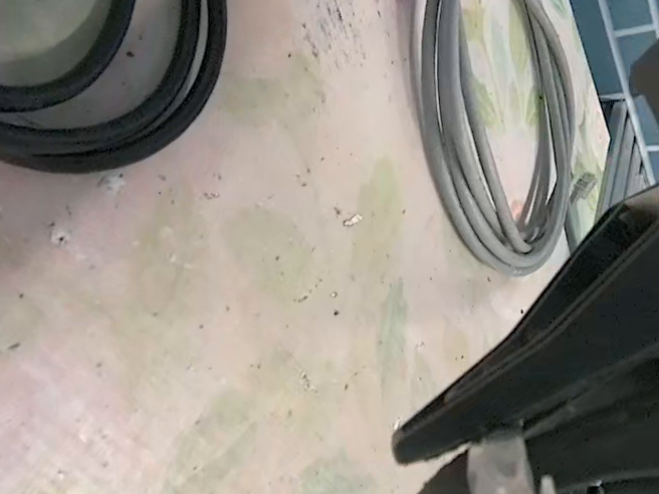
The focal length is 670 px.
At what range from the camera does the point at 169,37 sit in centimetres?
19.6

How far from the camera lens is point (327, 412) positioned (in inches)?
9.52

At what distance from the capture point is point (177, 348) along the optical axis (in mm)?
195

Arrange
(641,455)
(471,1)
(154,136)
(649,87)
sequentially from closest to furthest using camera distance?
(641,455)
(649,87)
(154,136)
(471,1)

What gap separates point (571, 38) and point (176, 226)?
0.385 m

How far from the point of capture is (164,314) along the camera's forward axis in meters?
0.192

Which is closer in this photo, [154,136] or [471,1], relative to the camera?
[154,136]

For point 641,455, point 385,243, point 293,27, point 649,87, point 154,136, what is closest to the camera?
point 641,455

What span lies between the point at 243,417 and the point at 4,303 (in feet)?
0.253

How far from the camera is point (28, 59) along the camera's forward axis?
16.6 centimetres

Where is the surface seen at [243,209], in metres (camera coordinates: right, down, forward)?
(-0.024, -0.011, 0.215)

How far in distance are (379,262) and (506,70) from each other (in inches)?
6.71

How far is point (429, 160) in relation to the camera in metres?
0.307

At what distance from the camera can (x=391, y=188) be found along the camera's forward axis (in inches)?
11.04

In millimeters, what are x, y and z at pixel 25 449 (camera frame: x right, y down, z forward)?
(-63, 40, 164)

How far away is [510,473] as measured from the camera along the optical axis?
0.103 m

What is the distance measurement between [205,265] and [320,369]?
0.196 ft

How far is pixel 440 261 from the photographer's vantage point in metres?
0.309

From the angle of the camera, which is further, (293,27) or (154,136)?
(293,27)

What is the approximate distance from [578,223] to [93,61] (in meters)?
0.376

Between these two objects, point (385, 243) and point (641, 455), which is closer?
point (641, 455)

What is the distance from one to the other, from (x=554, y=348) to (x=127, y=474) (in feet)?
0.393

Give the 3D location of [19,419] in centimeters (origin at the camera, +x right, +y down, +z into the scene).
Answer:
(-6.5, 3.4, 16.3)
